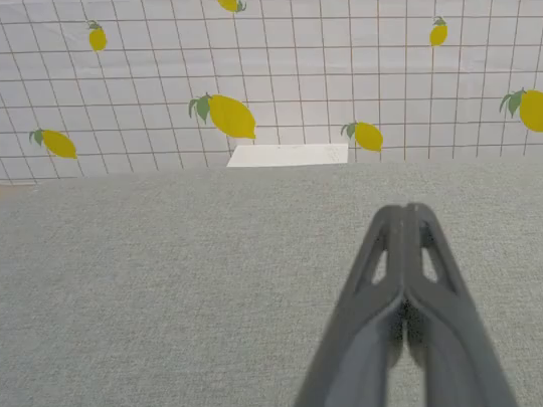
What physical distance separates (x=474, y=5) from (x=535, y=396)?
748 mm

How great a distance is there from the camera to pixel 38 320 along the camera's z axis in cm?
32.2

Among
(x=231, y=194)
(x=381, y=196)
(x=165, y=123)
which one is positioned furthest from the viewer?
(x=165, y=123)

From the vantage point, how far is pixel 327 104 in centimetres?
92.2

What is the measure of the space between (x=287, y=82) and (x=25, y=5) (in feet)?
1.478

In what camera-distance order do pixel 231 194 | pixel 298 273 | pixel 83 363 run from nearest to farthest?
pixel 83 363
pixel 298 273
pixel 231 194

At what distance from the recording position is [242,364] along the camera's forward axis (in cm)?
26.0

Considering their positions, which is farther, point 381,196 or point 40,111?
point 40,111

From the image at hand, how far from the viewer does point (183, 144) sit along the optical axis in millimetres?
1020

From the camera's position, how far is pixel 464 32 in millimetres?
805

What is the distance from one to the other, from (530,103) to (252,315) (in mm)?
793

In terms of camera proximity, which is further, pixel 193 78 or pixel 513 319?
pixel 193 78

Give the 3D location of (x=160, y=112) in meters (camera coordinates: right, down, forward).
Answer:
(-0.203, -0.174, 0.988)

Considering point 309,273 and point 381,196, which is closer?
point 309,273

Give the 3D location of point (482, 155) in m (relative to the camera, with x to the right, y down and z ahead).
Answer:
(0.411, -0.096, 0.904)

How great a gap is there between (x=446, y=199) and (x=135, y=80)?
741 millimetres

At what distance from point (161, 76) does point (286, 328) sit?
0.764 m

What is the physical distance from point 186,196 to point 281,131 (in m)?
0.565

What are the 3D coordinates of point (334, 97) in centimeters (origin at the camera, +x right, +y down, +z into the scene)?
(11.7, -19.9, 91.3)

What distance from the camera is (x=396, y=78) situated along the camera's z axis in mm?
872

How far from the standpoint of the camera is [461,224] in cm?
32.4

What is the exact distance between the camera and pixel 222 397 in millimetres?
246

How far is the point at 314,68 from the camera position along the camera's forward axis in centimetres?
88.8
